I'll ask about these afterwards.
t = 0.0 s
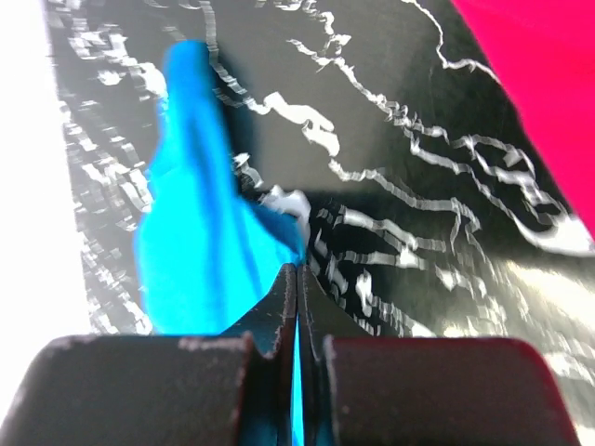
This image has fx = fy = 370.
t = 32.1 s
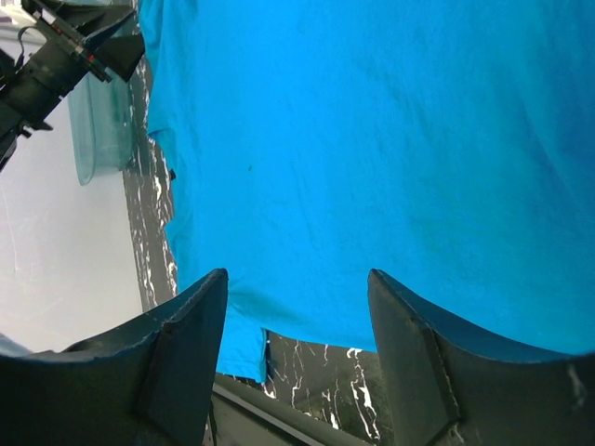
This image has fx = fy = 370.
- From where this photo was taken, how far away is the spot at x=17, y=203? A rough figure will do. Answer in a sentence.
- Its depth is about 0.74 m.
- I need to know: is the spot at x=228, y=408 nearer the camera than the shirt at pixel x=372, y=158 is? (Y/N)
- N
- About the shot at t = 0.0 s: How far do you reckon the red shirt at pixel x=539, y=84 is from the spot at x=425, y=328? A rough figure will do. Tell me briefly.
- Around 0.12 m.
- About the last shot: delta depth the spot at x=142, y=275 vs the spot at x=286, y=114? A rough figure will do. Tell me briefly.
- 0.46 m farther.
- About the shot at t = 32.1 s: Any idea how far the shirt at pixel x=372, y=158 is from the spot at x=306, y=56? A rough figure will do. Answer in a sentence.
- It's about 0.11 m.
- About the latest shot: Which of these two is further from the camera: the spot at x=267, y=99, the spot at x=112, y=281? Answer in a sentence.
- The spot at x=112, y=281, it's more distant.
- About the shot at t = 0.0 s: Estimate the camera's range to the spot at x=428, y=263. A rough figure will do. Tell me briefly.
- 0.16 m.
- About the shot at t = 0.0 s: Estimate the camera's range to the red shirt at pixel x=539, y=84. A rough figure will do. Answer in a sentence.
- I'd estimate 0.11 m.
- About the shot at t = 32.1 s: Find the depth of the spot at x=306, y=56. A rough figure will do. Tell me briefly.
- Roughly 0.29 m from the viewpoint.
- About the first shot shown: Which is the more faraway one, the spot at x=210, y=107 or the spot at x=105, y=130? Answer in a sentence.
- That would be the spot at x=105, y=130.
